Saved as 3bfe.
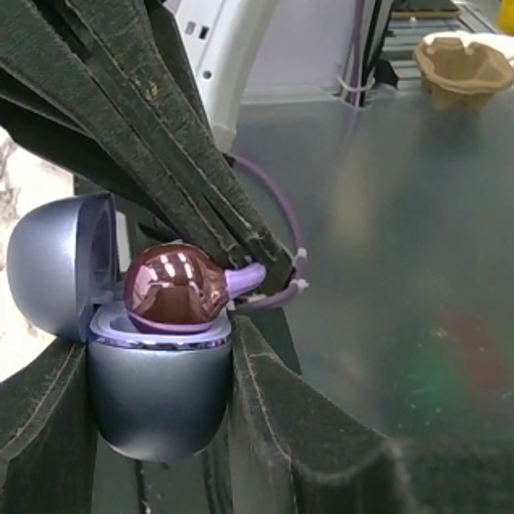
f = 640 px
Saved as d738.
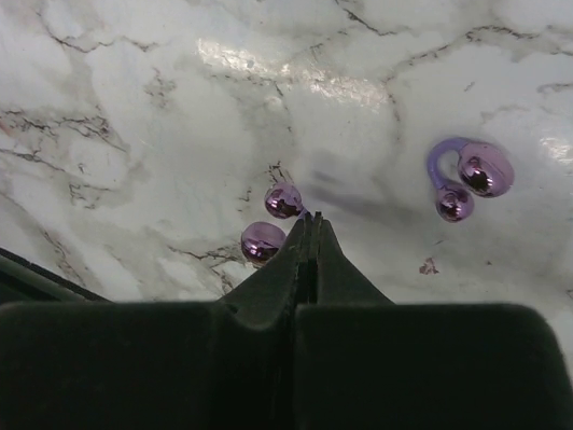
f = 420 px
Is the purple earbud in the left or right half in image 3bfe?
Left.
